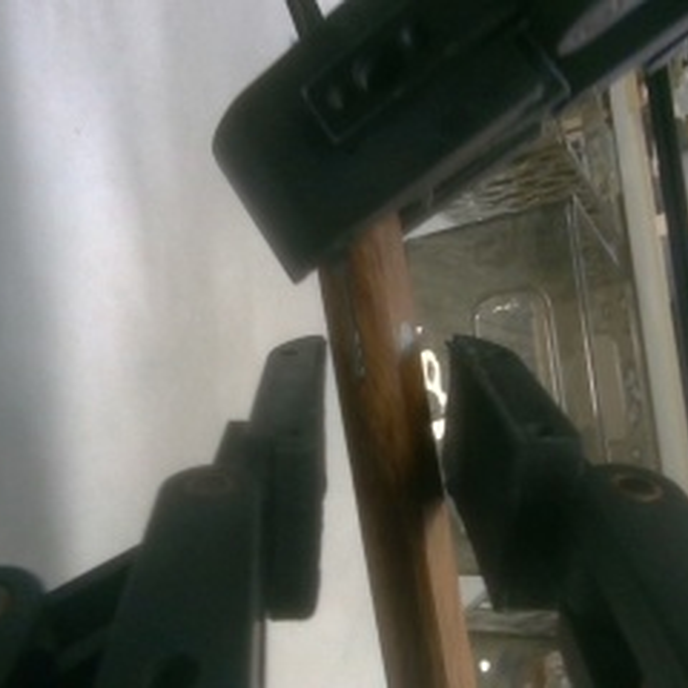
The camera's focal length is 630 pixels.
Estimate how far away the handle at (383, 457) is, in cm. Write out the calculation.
Actual size: about 1.1 cm
Opposite edges: (349, 463), (431, 450)
Size in the image = sqrt((431 - 349)^2 + (463 - 450)^2) = 83 px
Depth = focal length * actual size / size in the image = 630 * 1.1 / 83 = 8.3 cm
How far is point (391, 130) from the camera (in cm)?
6.1
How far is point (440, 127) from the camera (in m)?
0.060
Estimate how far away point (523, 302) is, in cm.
25.2
